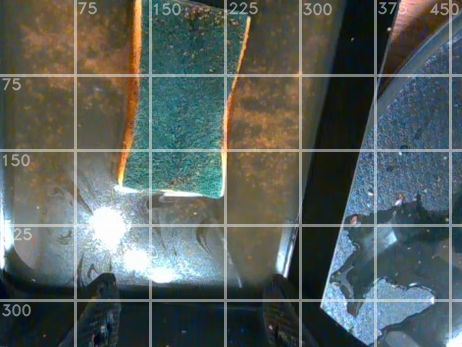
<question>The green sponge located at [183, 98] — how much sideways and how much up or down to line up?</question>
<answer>Left: 0.1 in, then up: 1.6 in.</answer>
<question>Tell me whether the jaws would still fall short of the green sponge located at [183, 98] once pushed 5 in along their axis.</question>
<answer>No.</answer>
